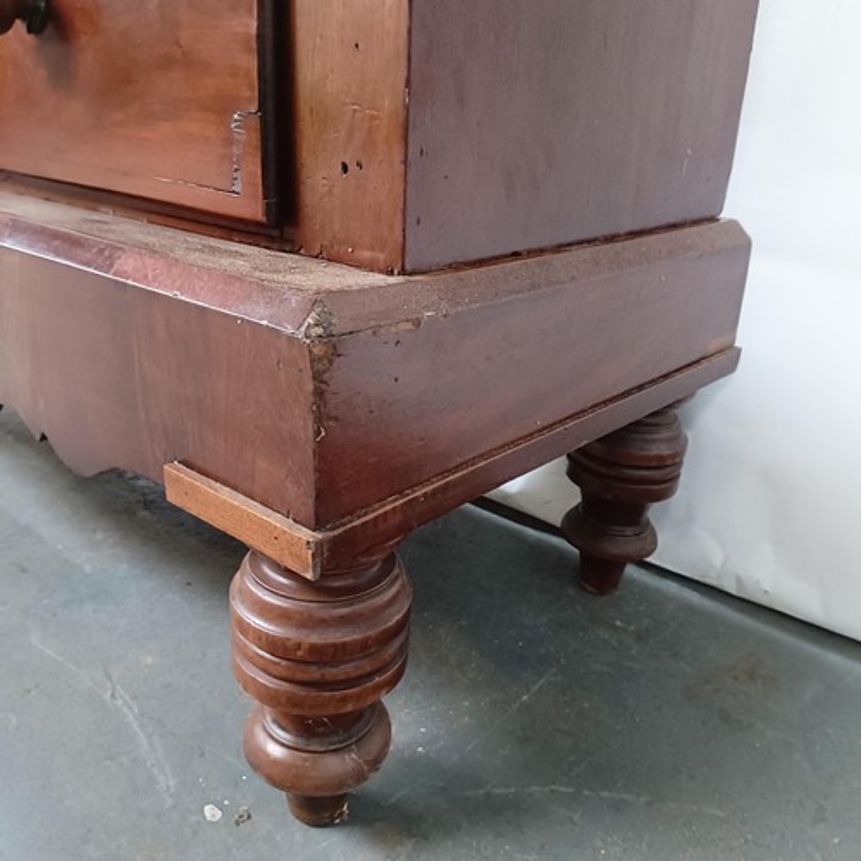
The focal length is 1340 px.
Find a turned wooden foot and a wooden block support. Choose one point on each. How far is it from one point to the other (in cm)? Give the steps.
Turned wooden foot: pixel (317, 677), depth ≈ 87.2 cm
Wooden block support: pixel (245, 520), depth ≈ 81.7 cm
Gap in the image plane ≈ 11.3 cm
Depth gap = 87.2 - 81.7 = 5.5 cm
Total distance = √(gap in the image plane² + depth gap²) = √(11.3² + 5.5²) = 12.6 cm
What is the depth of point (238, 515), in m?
0.82
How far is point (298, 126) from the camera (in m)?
0.84
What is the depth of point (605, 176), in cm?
97.6
